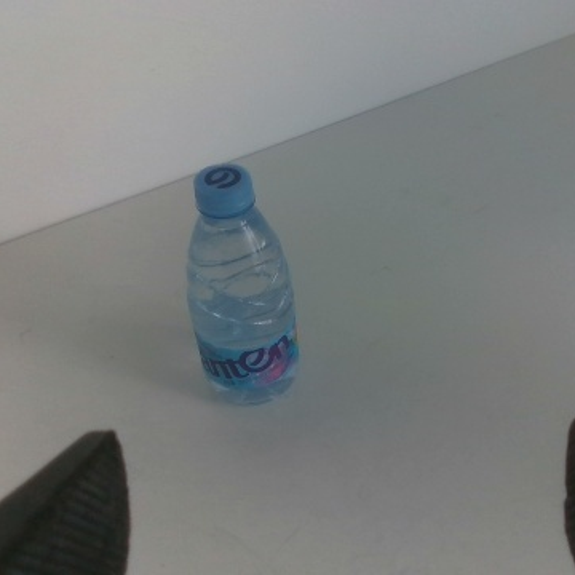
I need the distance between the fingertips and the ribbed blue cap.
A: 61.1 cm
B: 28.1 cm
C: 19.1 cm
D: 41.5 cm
B
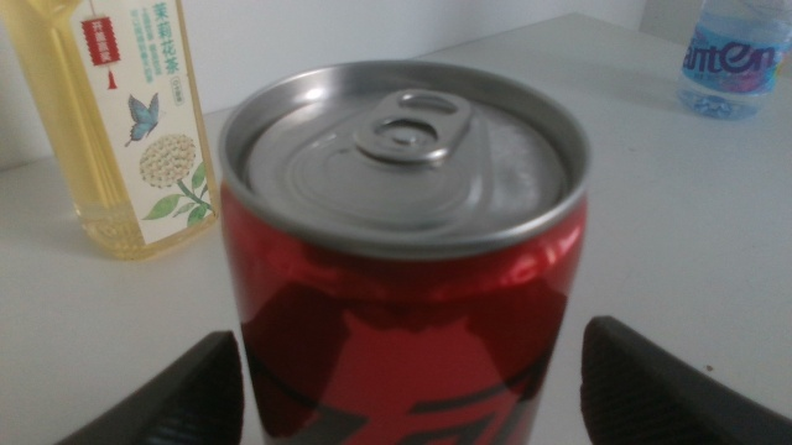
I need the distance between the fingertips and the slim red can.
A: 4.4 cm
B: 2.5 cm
A
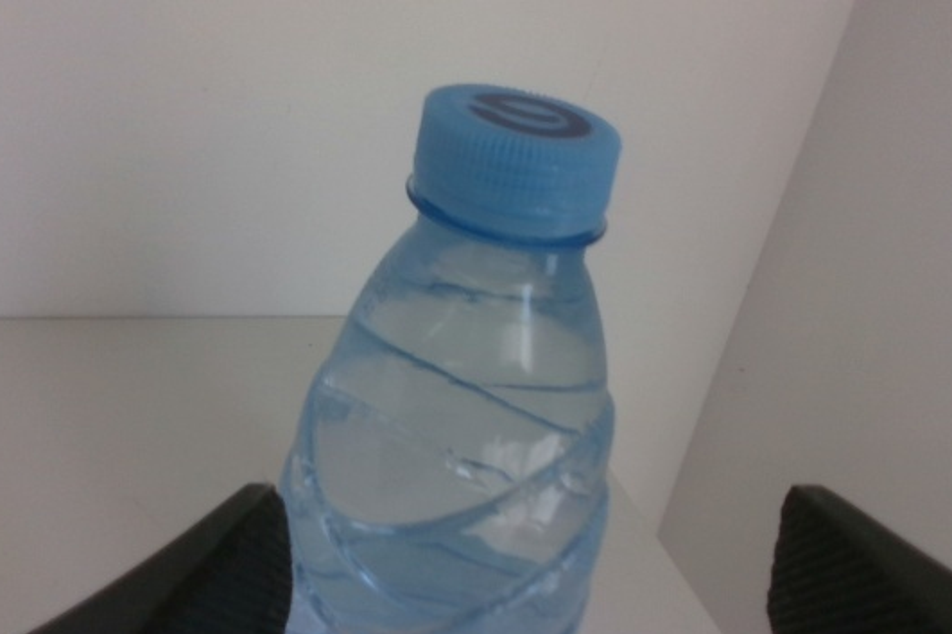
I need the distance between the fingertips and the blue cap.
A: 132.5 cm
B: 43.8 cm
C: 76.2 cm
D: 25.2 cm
D
